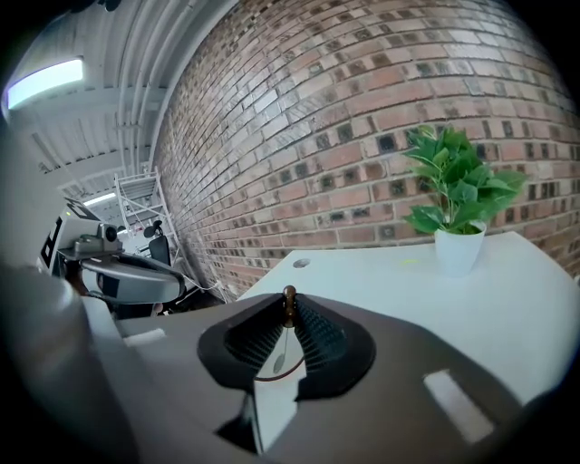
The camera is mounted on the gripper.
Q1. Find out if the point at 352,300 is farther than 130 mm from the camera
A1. Yes

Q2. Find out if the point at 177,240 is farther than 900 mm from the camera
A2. Yes

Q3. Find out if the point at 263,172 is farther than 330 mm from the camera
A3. Yes

